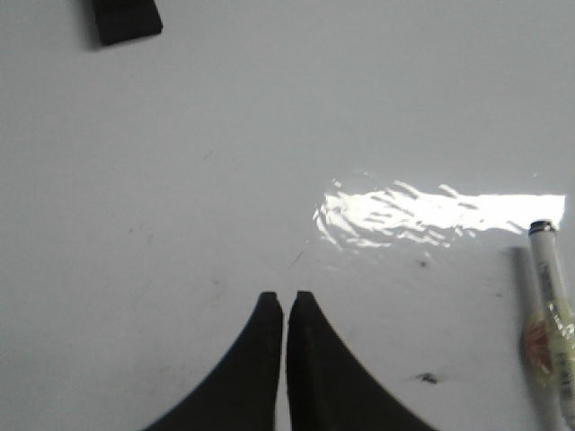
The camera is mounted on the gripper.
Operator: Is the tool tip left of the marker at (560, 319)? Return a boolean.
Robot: true
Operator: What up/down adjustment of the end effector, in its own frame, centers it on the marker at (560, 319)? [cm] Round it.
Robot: down: 9 cm
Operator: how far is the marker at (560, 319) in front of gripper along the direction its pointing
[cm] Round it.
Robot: 12 cm
